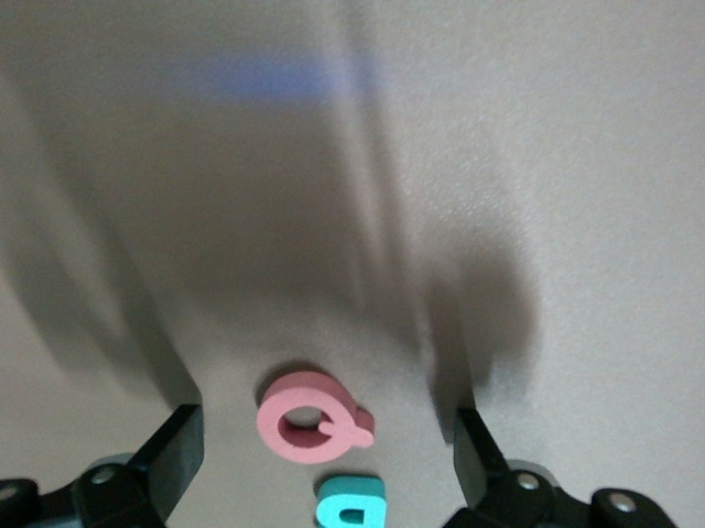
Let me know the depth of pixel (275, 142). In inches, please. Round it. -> 4 inches
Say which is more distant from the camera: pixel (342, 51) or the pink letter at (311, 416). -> the pink letter at (311, 416)
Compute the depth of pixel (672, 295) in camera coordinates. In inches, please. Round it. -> 5 inches
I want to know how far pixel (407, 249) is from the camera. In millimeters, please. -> 120 millimeters
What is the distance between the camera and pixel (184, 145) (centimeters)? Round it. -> 11 centimeters
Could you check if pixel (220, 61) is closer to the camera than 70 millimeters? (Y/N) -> N
